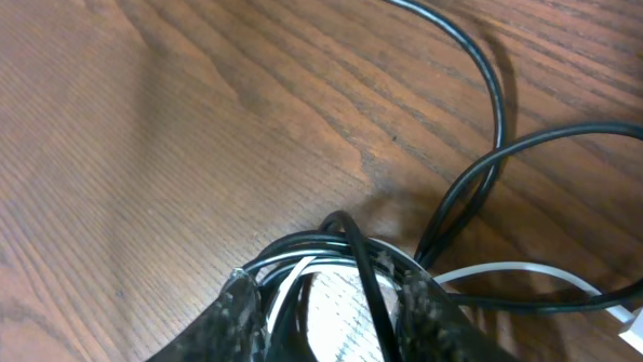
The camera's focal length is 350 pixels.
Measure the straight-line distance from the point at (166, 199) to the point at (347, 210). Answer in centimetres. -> 11.0cm
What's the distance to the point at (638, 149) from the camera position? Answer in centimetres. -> 13.4cm
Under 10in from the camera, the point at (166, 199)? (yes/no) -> yes
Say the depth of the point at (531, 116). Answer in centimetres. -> 14.8cm
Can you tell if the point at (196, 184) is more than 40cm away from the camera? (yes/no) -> no
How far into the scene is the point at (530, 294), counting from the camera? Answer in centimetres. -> 13.9cm
